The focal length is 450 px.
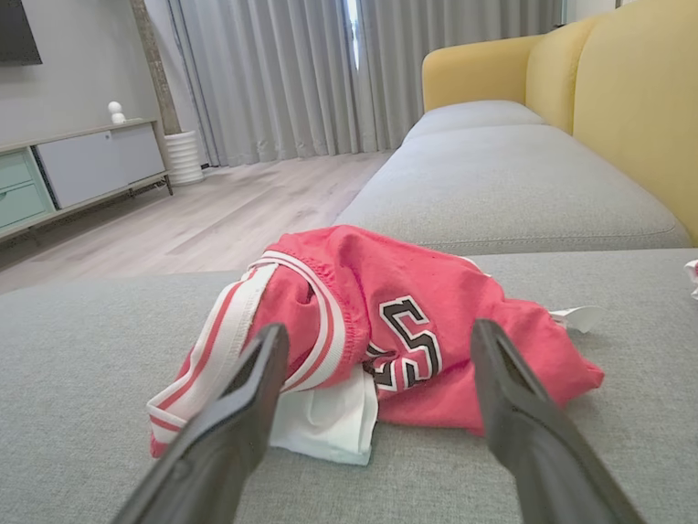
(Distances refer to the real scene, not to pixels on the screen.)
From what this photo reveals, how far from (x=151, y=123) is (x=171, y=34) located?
1.25m

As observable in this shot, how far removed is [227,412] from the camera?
3.14 inches

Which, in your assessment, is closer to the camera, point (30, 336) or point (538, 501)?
point (538, 501)

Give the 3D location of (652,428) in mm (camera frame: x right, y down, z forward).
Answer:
(156, 85, 214)

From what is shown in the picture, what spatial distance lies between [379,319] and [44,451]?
0.22 metres

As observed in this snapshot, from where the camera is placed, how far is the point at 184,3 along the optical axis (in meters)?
3.70

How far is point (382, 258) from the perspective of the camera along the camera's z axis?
268 mm

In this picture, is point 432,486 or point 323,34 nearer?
point 432,486

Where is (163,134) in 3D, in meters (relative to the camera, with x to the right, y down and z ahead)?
(-1.220, -0.835, 3.106)

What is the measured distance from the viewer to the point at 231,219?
2.29 m

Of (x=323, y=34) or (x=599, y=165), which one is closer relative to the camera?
(x=599, y=165)

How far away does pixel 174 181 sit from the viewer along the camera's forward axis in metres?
3.33

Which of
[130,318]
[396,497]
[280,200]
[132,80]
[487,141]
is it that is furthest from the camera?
[132,80]

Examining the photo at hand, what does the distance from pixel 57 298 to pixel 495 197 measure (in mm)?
612

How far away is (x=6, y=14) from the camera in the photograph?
235.0cm

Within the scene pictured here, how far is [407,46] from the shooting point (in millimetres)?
3423

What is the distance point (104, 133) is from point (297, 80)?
1637 mm

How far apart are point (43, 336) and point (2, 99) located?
102.70 inches

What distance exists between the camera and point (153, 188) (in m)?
3.35

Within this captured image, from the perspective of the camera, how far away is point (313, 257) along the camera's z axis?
0.29m

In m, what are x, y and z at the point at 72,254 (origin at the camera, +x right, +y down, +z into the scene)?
(-1.255, -0.030, 2.104)

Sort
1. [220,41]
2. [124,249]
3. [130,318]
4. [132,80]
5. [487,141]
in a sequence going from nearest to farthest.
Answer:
[130,318]
[487,141]
[124,249]
[132,80]
[220,41]

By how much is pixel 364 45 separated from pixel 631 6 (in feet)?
8.96
